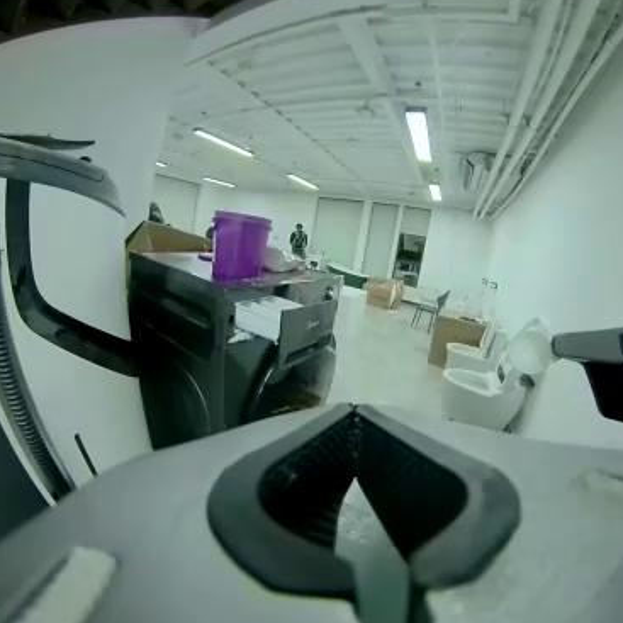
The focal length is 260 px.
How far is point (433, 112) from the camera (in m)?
2.29
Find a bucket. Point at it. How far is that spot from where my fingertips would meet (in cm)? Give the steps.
Where the fingertips would meet: at (365, 396), depth ≈ 11.0 cm
Bucket: at (241, 236), depth ≈ 61.8 cm
Forward = object depth - fingertip depth = 61.8 - 11.0 = 50.8 cm
Right of the fingertips ≈ -27.8 cm
Down from the fingertips ≈ -16.1 cm
Straight-line distance = √(forward² + right² + down²) = √(50.8² + (-27.8)² + (-16.1)²) = 60.1 cm
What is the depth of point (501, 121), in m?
2.19
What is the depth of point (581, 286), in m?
1.25
